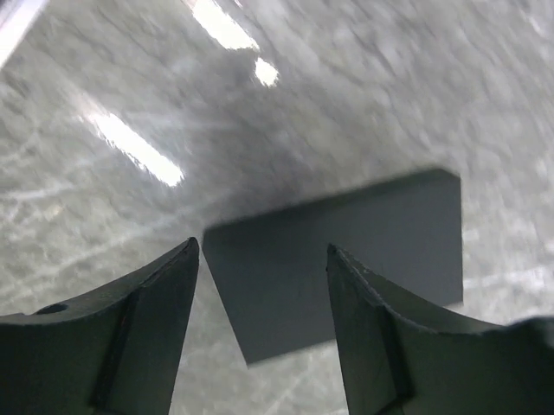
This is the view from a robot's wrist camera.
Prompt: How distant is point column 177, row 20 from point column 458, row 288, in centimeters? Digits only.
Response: 24.1

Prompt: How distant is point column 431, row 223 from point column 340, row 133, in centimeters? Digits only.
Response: 8.0

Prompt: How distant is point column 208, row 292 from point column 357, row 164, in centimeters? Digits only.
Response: 13.3

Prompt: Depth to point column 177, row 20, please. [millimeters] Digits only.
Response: 173

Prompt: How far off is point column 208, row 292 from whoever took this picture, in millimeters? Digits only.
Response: 236

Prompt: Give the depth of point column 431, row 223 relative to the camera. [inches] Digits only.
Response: 8.3

